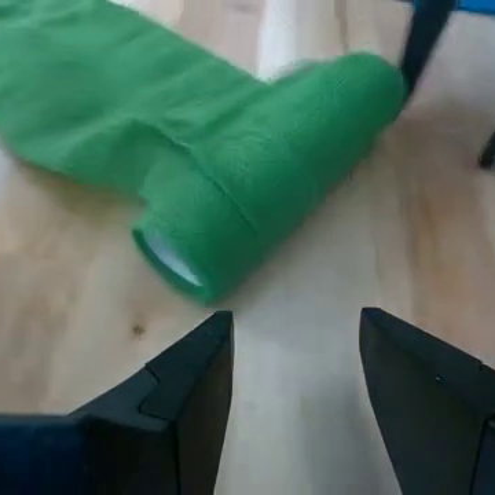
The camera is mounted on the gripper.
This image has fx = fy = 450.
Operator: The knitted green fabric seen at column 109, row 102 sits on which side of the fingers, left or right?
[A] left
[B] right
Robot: A
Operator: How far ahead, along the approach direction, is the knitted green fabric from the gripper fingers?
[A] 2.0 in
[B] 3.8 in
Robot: B
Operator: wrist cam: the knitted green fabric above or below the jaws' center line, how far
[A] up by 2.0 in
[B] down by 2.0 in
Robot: A
